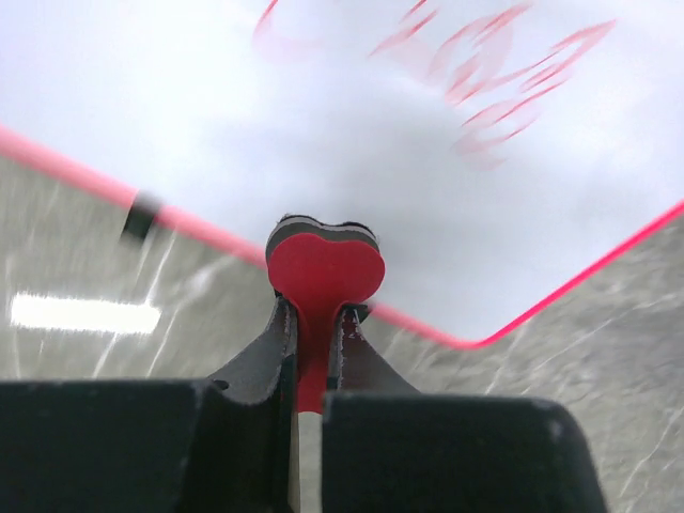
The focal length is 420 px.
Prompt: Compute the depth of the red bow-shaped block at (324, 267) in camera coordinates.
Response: Roughly 5.1 inches.

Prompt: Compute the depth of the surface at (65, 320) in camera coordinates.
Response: Roughly 10.4 inches.

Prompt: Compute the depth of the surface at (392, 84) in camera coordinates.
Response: Roughly 7.5 inches.

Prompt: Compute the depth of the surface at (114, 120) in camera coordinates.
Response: Roughly 8.2 inches.

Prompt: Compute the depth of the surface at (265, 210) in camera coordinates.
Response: Roughly 9.4 inches.

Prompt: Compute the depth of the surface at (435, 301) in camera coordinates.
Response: Roughly 11.0 inches.

